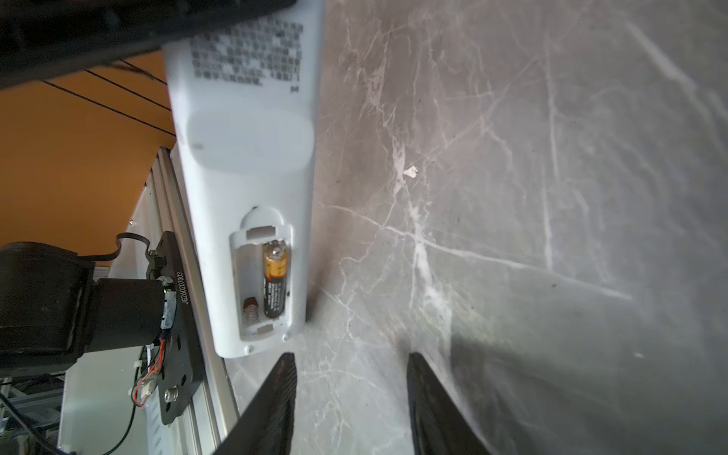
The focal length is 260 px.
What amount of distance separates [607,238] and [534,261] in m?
0.022

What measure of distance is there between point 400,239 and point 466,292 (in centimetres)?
3.8

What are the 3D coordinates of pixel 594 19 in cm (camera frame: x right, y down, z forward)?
(9.2, -7.2, 9.8)

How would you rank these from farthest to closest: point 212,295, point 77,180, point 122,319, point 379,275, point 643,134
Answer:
point 77,180 > point 122,319 > point 379,275 > point 212,295 > point 643,134

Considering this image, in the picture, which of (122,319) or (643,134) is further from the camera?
(122,319)

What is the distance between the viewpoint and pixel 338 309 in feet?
0.479

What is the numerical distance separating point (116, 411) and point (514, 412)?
1.544 feet

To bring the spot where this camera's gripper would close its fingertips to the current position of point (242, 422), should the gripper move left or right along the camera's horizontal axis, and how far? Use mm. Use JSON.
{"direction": "left", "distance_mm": 27}

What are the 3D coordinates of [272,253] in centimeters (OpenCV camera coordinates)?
(-3.7, 1.4, 11.4)

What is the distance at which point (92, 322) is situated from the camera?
21.6 centimetres

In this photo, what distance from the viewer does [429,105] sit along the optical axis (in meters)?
0.136

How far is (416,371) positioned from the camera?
0.088 meters

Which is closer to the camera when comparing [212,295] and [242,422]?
[242,422]

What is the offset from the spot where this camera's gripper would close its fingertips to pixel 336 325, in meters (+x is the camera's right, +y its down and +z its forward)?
(-0.010, 0.005, 0.050)

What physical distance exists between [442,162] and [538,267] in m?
0.058

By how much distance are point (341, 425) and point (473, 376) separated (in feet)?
0.241

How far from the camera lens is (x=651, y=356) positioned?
74 mm

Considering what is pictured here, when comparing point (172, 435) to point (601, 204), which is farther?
point (172, 435)

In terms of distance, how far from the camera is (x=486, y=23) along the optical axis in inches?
4.92

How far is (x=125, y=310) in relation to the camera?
9.29 inches

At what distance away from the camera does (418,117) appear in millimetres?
138

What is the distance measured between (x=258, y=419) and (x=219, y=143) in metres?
0.076

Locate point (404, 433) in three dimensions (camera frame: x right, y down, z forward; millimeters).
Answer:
(21, 87, 111)

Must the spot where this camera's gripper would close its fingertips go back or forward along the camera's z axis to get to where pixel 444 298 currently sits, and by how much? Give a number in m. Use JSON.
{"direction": "forward", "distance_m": 0.018}

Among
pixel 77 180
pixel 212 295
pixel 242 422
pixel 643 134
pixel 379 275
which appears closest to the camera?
pixel 242 422

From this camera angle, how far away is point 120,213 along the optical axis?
1.611 ft

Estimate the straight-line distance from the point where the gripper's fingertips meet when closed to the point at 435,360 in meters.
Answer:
0.039
